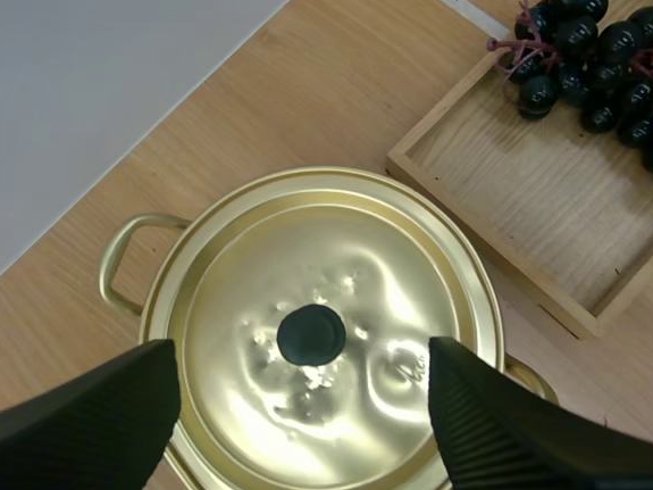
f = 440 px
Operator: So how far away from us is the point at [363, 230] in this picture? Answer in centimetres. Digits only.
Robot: 21.9
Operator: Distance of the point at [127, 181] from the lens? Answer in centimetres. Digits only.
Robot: 32.3
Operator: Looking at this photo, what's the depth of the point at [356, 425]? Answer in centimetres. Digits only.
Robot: 19.7
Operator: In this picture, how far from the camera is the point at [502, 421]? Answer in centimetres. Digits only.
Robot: 7.0
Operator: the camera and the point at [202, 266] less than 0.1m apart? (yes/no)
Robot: No
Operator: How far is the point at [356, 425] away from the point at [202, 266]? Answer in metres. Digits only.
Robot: 0.107
